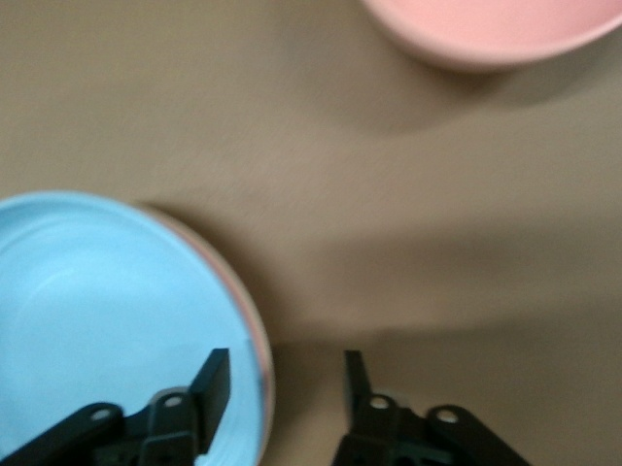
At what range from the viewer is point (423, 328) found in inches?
8.01

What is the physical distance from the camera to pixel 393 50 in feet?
0.634

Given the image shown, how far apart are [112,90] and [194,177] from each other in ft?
0.241

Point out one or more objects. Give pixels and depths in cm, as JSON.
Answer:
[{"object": "blue dish", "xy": [98, 321], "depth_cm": 22.1}]

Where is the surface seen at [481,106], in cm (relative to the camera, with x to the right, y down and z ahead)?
(8.6, -6.6, 19.2)

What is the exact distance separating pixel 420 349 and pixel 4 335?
249mm

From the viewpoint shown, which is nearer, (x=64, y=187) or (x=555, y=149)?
(x=555, y=149)

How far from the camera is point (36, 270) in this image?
221 mm

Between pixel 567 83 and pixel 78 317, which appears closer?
pixel 567 83

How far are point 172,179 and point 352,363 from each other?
148 millimetres

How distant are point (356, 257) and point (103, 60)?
189 mm

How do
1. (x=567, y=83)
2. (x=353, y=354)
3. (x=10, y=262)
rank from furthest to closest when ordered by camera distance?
(x=10, y=262) > (x=567, y=83) > (x=353, y=354)

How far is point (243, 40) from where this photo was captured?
0.678 feet

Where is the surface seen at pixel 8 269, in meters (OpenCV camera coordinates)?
(-0.179, 0.020, 0.218)

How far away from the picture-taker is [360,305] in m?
0.208

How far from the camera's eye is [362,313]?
20.8cm

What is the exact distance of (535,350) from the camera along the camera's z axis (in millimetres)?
196

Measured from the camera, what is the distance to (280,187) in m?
0.210
